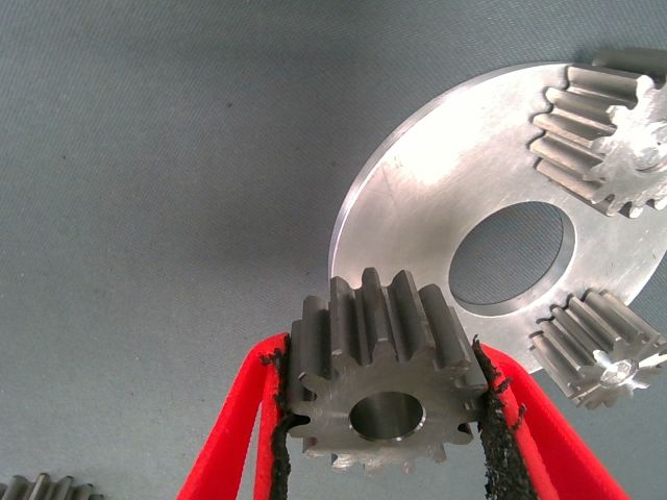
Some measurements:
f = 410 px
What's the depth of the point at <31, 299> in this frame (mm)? roughly 136 millimetres
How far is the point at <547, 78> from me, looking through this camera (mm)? roughly 122 millimetres
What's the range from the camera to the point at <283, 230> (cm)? roughly 14.0 centimetres
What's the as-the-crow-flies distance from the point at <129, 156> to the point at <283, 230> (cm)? roughly 5.2 centimetres
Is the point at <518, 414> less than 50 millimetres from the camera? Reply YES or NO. NO
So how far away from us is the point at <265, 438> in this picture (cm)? roughly 7.2 centimetres
